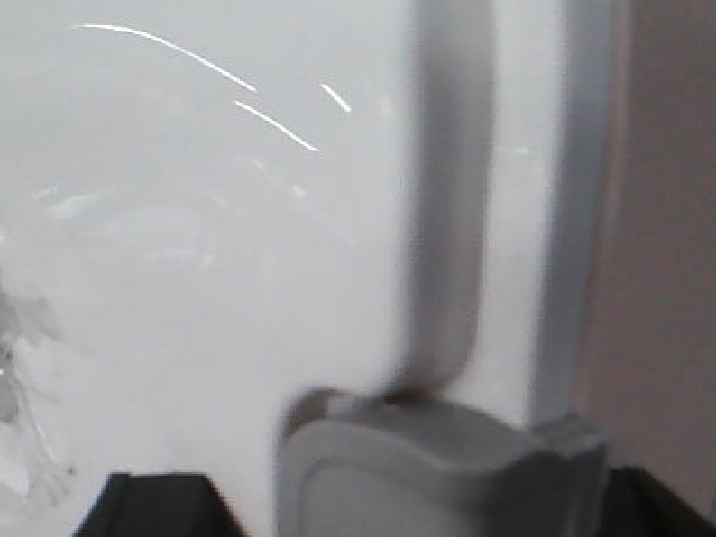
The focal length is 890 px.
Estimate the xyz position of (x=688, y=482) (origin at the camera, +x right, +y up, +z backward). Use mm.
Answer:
(55, -36, -149)

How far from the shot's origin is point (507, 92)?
0.090 m

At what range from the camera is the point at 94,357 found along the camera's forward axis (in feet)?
0.410

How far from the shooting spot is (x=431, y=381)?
0.096 meters

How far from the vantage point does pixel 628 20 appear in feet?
0.297

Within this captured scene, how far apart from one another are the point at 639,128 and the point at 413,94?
0.025 metres

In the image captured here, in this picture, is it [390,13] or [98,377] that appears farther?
[98,377]

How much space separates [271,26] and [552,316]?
0.142 ft

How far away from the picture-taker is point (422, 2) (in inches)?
3.42

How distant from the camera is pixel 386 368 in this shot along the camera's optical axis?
9.6 centimetres

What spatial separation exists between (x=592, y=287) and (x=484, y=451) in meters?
0.023

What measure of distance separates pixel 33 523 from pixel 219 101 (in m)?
0.131

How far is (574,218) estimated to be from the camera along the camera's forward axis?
0.093 m

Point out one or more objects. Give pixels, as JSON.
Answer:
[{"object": "bin", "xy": [150, 157]}]

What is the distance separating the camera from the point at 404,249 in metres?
0.093

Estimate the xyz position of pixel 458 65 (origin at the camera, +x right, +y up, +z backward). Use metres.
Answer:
(0.010, 0.020, -0.088)

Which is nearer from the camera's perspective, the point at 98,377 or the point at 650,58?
the point at 650,58

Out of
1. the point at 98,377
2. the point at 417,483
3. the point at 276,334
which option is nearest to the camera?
the point at 417,483
